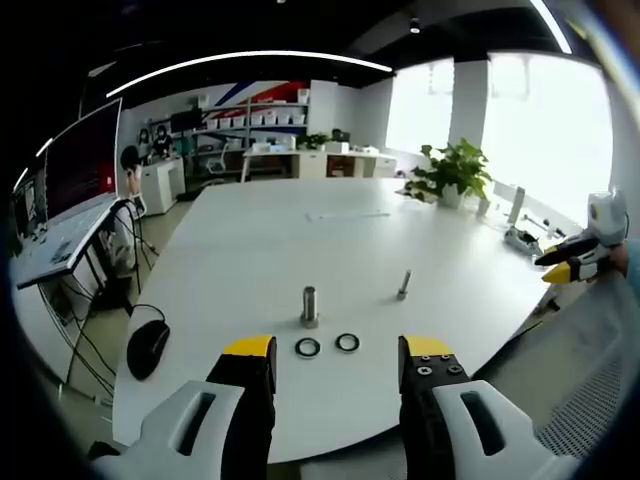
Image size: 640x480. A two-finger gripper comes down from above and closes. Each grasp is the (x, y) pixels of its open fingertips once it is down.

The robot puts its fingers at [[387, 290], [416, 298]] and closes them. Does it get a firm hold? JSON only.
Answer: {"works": false, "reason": "misses"}

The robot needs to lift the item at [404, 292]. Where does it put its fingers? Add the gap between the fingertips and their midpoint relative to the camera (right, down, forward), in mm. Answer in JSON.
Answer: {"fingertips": [[394, 283], [414, 286]], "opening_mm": 37, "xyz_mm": [126, 74, 359]}

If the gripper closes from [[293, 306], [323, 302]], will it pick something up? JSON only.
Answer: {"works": true}

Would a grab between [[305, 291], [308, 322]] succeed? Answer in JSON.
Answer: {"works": true}

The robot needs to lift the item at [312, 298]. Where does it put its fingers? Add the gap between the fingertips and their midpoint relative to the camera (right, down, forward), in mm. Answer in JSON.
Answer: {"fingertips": [[287, 308], [331, 305]], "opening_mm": 65, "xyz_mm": [-35, 91, 293]}

